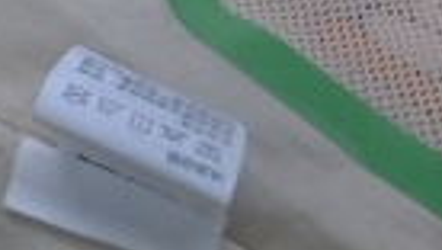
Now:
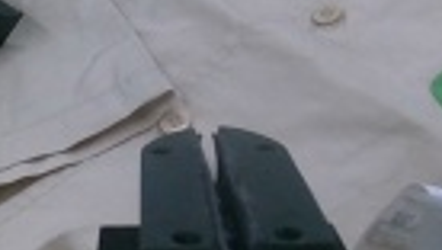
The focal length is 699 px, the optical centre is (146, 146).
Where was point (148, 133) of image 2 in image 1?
out of view
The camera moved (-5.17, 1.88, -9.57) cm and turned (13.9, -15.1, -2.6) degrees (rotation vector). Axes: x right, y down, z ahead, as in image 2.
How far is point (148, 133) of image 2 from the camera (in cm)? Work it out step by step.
Match in image 1: out of view, so can't triangulate
Depth ≈ 22.6 cm
